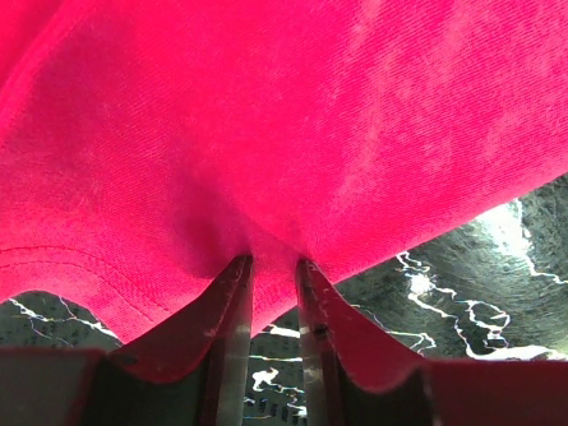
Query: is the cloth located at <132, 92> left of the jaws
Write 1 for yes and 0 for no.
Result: 1
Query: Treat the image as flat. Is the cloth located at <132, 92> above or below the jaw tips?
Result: above
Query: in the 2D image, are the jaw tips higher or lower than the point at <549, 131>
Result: lower
